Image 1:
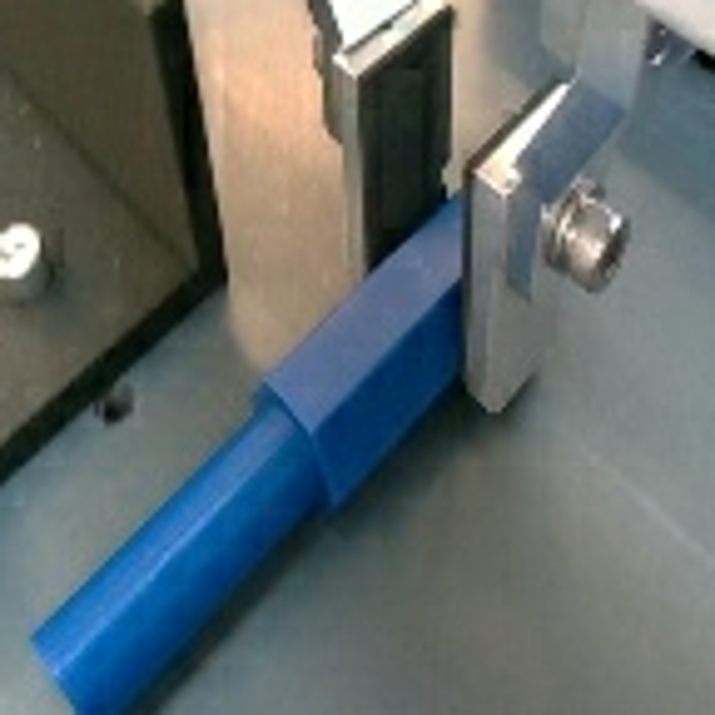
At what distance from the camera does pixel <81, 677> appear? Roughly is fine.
approx. 5 in
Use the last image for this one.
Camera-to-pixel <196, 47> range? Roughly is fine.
approx. 8 in
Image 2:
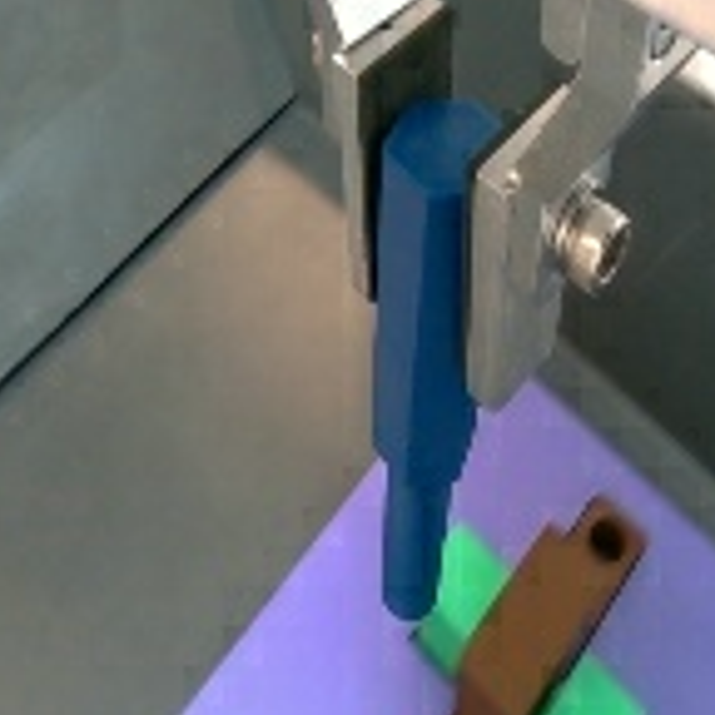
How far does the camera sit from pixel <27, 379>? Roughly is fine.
approx. 21 in
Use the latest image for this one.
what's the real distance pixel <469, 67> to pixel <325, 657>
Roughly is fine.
approx. 11 in
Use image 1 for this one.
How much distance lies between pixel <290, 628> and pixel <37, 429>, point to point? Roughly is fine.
approx. 2 in
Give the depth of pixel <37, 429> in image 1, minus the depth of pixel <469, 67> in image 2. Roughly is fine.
-13 in
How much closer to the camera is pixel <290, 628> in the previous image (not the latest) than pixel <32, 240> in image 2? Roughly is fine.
16 in
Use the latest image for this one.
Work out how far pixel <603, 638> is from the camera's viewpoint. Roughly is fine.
approx. 14 in
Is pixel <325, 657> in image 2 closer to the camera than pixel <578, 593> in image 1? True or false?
false
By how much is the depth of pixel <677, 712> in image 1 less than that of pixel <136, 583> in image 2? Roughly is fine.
13 in
